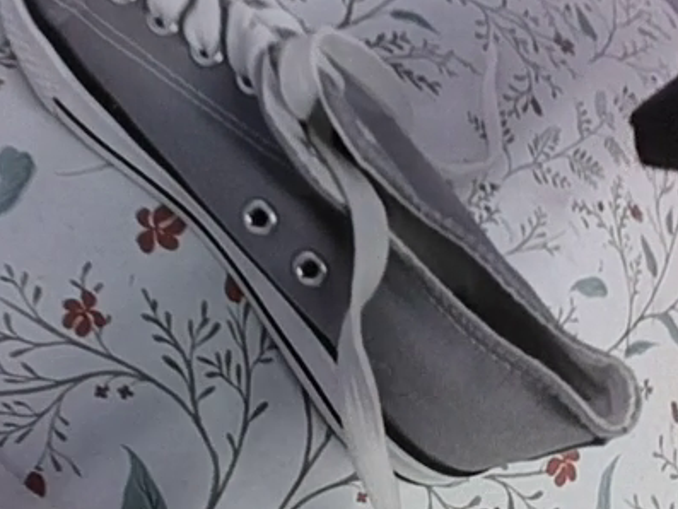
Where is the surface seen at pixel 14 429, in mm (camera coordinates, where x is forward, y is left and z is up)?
(131, 84, -46)

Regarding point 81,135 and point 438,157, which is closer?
point 81,135

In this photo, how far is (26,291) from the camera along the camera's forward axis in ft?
0.48

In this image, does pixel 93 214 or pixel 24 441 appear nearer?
pixel 24 441

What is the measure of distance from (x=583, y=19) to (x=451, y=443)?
33.2cm

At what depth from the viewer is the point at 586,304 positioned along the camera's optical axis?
0.791ft

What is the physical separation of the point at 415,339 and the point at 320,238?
33 millimetres

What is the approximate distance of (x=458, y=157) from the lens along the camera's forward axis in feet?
0.79

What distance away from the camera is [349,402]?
0.445ft

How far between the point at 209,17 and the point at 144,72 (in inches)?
0.88

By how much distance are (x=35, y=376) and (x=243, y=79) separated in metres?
0.10

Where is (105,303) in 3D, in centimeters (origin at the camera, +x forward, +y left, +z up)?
(15.6, 6.6, -1.4)

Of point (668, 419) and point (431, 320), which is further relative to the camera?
point (668, 419)

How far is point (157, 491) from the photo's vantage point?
14.2 cm

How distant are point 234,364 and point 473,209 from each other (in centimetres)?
11.9

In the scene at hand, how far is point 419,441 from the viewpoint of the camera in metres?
0.15

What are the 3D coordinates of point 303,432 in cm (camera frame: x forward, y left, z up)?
(16.6, 1.0, -5.3)

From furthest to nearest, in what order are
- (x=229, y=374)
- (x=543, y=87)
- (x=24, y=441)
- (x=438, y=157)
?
(x=543, y=87), (x=438, y=157), (x=229, y=374), (x=24, y=441)

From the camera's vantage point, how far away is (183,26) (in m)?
0.14

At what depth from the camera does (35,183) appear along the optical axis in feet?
0.52

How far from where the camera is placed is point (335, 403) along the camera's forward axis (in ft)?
0.51

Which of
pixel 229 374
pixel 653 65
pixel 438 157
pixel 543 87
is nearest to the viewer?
pixel 229 374

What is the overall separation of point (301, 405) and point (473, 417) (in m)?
0.06
